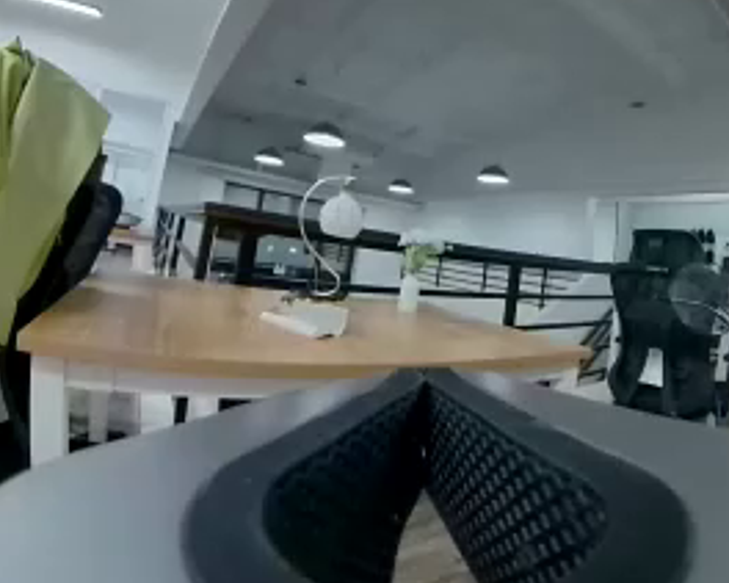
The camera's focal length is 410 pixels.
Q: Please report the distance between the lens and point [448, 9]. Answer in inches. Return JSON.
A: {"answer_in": 135.3}
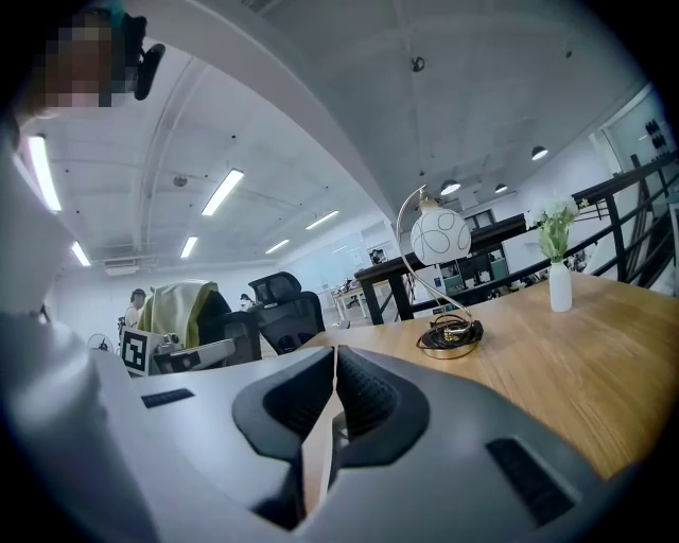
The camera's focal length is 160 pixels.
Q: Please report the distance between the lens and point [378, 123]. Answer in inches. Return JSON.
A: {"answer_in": 89.2}
